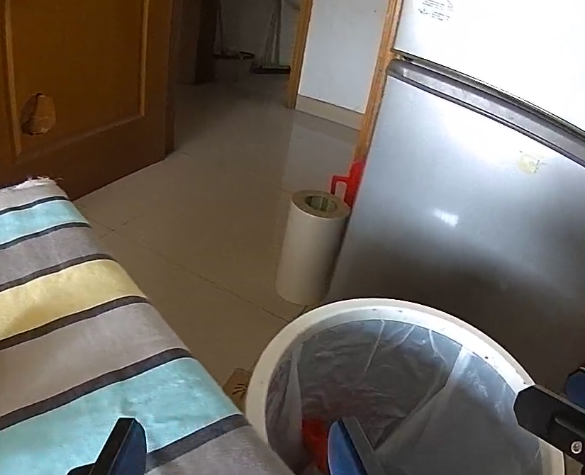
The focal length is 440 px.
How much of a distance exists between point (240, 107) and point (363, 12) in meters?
0.880

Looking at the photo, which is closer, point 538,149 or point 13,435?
point 13,435

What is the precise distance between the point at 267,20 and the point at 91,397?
369.2cm

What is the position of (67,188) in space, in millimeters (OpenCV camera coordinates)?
(-690, -174, 1229)

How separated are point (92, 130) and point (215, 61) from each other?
74.00 inches

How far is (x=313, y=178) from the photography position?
1.721 meters

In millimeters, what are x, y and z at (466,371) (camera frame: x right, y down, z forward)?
(154, 110, 346)

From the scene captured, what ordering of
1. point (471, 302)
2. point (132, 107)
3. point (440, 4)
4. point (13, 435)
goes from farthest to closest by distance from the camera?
point (132, 107)
point (471, 302)
point (440, 4)
point (13, 435)

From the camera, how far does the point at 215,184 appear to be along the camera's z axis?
1.515 meters

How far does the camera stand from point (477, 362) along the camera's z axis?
0.340 metres

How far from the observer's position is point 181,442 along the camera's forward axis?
0.175 metres

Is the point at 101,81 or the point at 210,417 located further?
the point at 101,81

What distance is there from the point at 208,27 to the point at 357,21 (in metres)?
1.054

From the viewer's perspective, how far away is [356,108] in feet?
7.841

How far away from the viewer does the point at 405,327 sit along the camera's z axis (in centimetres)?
36.0

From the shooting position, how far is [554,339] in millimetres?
598

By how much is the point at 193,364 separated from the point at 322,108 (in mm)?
2416

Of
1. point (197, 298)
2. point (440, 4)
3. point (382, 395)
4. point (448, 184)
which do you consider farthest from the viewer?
point (197, 298)

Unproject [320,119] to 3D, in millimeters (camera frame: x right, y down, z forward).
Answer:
(172, -683, 2451)

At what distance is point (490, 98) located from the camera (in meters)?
0.536

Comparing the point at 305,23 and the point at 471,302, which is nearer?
the point at 471,302

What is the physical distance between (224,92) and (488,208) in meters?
2.352

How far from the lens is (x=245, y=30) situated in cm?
315.9
